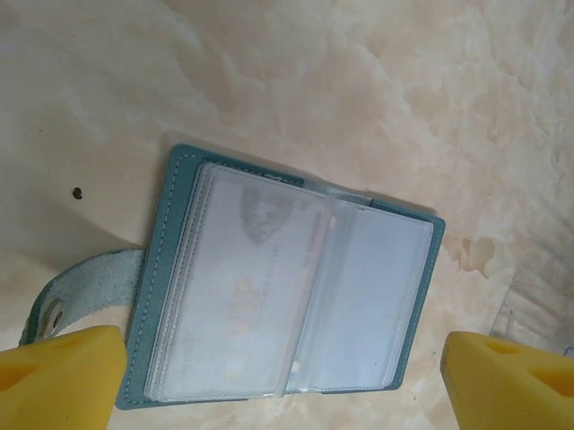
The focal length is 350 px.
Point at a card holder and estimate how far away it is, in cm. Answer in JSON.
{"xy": [290, 282], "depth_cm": 15.5}
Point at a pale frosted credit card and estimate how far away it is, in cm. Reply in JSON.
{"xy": [264, 227], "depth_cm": 14.8}
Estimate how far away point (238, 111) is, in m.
0.140
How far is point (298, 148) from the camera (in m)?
0.156
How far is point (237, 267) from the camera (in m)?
0.141
